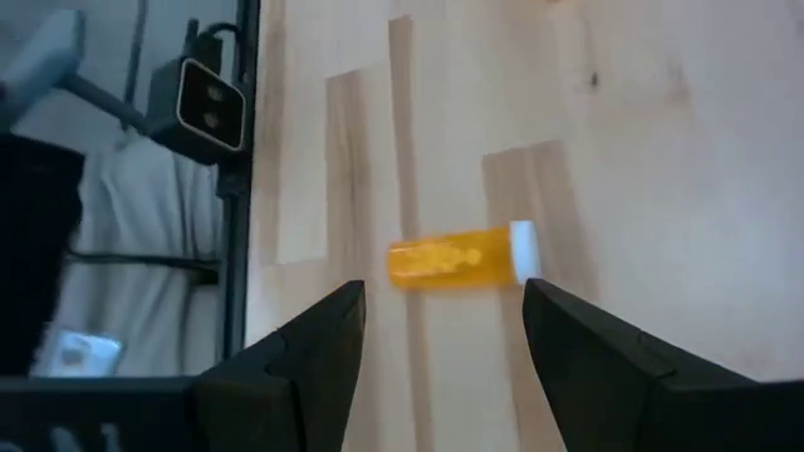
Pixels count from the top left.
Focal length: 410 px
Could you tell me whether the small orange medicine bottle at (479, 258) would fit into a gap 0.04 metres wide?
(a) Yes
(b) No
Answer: (a)
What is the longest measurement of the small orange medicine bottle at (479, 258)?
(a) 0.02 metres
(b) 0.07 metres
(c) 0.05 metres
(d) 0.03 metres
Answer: (b)
